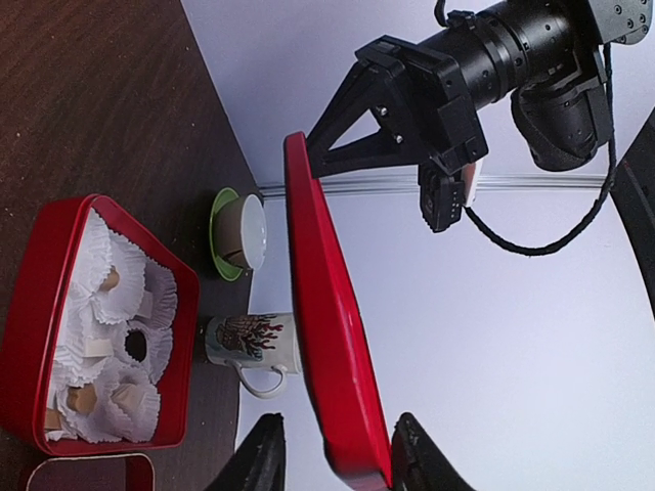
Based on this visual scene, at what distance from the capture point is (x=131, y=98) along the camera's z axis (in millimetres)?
308

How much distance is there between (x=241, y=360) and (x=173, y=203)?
0.772 feet

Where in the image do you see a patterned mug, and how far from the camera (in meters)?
(251, 343), 0.458 meters

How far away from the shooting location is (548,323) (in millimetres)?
619

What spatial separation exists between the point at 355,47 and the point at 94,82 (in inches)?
16.33

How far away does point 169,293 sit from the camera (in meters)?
0.348

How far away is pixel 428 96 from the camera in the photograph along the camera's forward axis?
6.92 inches

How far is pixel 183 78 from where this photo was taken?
0.416m

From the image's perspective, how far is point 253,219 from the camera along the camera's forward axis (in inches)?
21.30

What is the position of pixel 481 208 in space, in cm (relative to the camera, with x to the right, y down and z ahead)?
(35.5, -8.4, 77.3)

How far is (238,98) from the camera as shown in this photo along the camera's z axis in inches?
24.01

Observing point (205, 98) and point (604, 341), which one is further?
point (604, 341)

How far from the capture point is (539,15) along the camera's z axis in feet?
0.521

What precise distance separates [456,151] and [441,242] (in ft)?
1.921

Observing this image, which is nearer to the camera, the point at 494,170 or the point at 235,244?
the point at 235,244

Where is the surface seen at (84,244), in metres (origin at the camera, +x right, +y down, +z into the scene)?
(-0.203, 0.001, 0.235)

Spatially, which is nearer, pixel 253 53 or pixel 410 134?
pixel 410 134

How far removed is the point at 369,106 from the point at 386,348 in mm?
536
